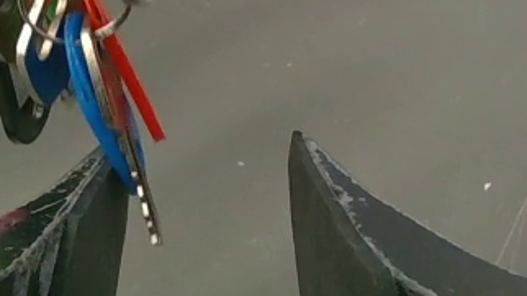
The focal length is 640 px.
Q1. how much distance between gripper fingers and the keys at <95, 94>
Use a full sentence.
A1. The distance from the fingertips to the keys at <95, 94> is 4.5 cm.

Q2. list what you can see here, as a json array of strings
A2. ["keys", "key ring", "gripper jaws", "grey surface"]

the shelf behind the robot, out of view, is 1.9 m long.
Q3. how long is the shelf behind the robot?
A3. the shelf is 1.9 m long.

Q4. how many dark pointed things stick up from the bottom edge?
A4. two of them

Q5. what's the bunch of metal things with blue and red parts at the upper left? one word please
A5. keys

